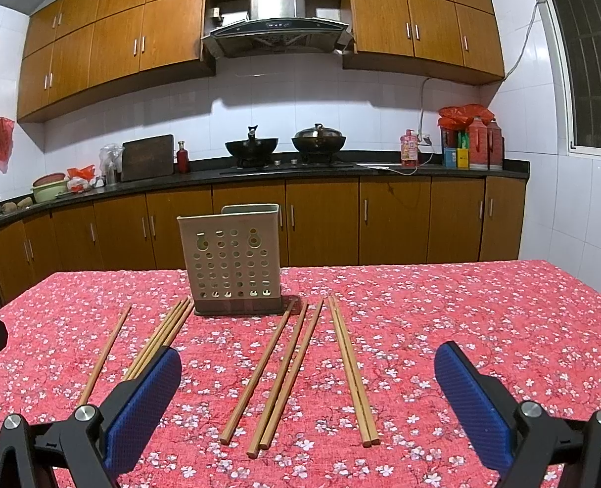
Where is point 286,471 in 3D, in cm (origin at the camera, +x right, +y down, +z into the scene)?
(-1.2, 16.6, 17.8)

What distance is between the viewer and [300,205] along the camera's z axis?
5.058 ft

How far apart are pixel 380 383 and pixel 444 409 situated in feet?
0.23

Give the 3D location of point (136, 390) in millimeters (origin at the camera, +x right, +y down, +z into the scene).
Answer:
(-50, 43, 75)

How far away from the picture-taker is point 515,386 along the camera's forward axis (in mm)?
226

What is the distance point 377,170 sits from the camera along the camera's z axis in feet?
4.96

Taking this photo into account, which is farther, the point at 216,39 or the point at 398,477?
the point at 216,39

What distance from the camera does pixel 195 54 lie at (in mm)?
1467

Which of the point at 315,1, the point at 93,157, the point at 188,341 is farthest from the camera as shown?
the point at 93,157

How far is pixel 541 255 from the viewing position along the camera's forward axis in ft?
4.80

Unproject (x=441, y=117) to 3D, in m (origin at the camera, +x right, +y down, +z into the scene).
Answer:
(1.044, -0.958, 1.967)

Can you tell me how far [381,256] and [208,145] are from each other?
1.35m

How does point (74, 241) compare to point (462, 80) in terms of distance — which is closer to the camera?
point (74, 241)

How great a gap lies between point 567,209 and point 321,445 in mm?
1831

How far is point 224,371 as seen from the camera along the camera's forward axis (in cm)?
29.4

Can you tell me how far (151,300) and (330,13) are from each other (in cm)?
223.3

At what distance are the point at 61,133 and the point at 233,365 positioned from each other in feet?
8.79

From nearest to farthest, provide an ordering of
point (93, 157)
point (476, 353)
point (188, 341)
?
point (476, 353) → point (188, 341) → point (93, 157)

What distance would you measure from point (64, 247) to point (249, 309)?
1.80m

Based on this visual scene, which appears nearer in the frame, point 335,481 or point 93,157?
point 335,481

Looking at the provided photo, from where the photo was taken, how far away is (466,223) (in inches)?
63.49

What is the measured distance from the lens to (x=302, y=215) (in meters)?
1.56

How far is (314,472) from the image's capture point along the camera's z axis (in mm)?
176
